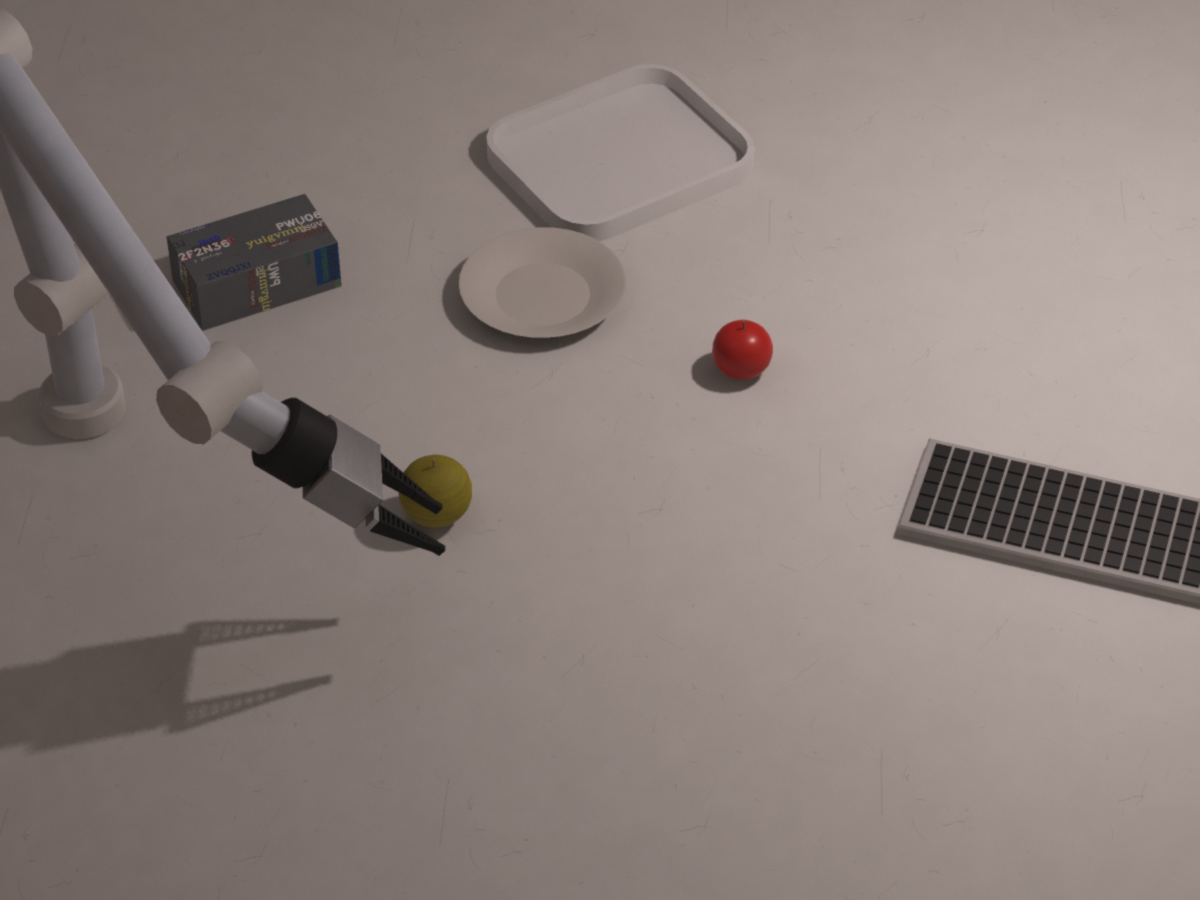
lens-to-plate seen at (542,282) distance (m) ... 3.02
estimated 3D distance, the keyboard seen at (1056,519) to the point at (308,35) (m) ... 1.13
farther of the keyboard seen at (1056,519) and the point at (1135,114) ... point at (1135,114)
the point at (1026,462) distance to camera (m) ... 2.81
distance from camera to the box seen at (254,261) (m) ... 2.96
depth at the point at (528,247) (m) ... 3.05
